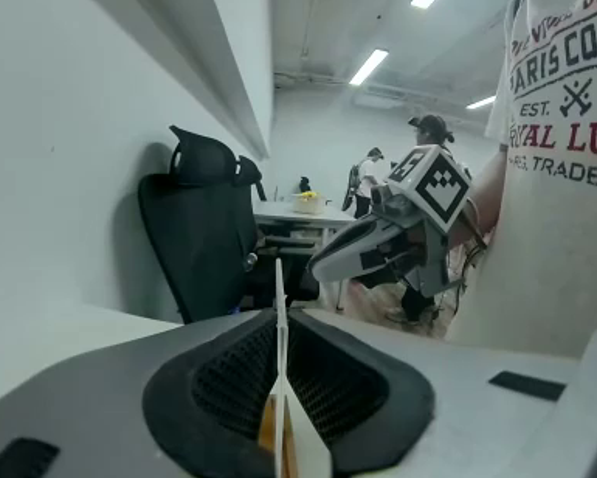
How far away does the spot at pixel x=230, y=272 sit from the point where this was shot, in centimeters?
91 centimeters or so.

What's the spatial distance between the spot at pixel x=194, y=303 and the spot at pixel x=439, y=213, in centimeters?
I'd say 60 centimeters.

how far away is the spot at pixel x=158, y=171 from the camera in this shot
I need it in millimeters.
Roughly 602 millimeters.

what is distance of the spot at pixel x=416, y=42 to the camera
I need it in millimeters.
About 2466 millimeters.

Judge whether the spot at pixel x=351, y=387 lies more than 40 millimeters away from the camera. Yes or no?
yes

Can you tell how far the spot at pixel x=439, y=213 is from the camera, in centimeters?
Roughly 21 centimeters.

